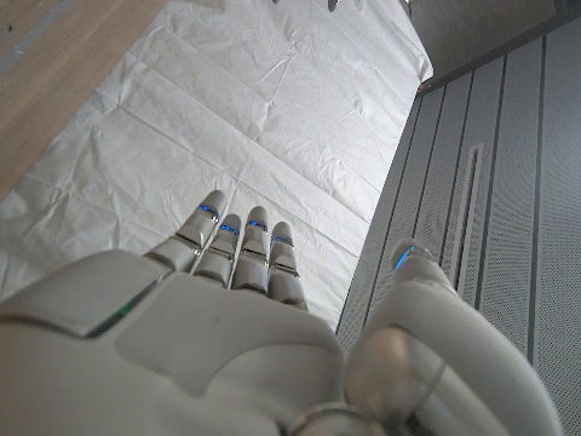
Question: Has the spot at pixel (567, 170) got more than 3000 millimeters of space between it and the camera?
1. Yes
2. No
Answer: 2

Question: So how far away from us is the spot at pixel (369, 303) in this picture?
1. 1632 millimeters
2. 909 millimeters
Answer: 1

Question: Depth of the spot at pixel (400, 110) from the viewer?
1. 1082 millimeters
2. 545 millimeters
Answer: 1

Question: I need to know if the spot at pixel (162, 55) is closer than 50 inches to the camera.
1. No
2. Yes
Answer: 2

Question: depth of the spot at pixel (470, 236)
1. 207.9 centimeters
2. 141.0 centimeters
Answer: 2

